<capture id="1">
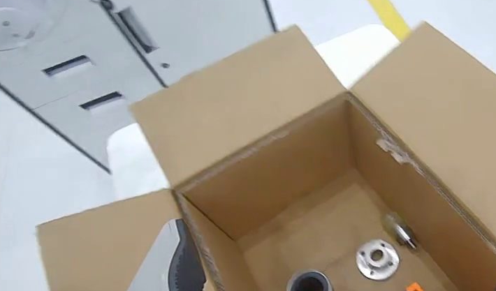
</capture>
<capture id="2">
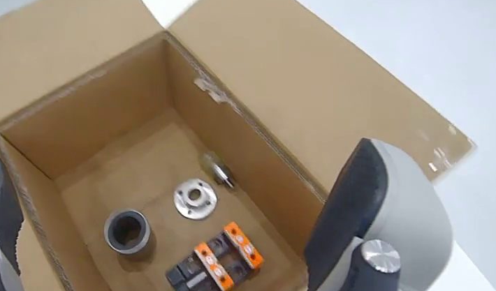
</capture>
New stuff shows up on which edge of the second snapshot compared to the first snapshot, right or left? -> Right.
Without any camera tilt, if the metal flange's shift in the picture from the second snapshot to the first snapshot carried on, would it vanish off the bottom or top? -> Bottom.
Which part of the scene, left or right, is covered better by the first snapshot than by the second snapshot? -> Left.
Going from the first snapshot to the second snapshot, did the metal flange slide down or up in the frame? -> Up.
